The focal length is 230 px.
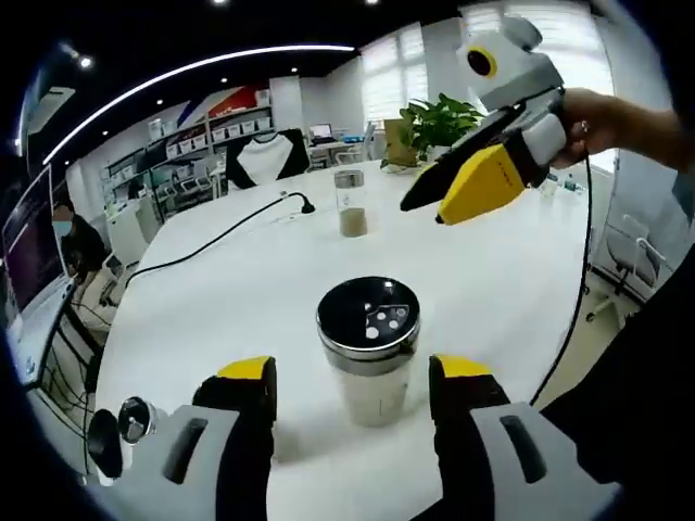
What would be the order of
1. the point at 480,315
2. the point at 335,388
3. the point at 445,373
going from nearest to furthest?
1. the point at 445,373
2. the point at 335,388
3. the point at 480,315

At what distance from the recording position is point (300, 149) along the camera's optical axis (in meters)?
1.111

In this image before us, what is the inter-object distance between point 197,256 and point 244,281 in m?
0.212

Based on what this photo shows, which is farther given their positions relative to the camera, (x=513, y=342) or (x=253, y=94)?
(x=253, y=94)

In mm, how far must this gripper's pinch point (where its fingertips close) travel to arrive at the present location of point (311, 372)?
114

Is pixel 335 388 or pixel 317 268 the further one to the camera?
pixel 317 268

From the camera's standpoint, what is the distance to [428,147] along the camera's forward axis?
0.866 meters

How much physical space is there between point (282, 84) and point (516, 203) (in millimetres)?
5284

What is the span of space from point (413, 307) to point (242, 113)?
5.293 meters

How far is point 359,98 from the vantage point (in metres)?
3.566

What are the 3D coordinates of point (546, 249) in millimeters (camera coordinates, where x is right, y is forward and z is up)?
(401, 353, 19)

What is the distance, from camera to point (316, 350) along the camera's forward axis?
232 mm

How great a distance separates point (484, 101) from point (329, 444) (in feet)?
1.032

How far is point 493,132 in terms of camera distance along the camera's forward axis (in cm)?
13.7

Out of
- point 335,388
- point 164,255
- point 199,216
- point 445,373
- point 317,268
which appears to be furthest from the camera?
point 199,216

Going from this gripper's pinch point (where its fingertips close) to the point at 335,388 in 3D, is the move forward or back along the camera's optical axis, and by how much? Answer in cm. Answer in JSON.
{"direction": "forward", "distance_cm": 6.8}

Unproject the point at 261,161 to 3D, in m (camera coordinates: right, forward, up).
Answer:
(-0.512, 1.091, 0.529)

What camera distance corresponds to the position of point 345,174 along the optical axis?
0.397 meters

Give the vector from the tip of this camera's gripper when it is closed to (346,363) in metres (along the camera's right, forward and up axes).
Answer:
(-0.001, -0.023, 0.000)

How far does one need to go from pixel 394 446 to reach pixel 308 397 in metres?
0.091

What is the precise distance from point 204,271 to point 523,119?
50.9 cm

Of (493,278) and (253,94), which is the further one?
(253,94)

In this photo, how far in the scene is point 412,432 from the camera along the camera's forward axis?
5.77 inches

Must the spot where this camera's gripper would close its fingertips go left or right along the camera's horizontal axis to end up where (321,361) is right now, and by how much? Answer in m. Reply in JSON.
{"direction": "left", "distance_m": 0.032}

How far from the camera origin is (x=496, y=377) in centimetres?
17.4

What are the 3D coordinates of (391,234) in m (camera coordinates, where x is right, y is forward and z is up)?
(0.072, 0.449, 0.046)

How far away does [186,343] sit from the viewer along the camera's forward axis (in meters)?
0.233
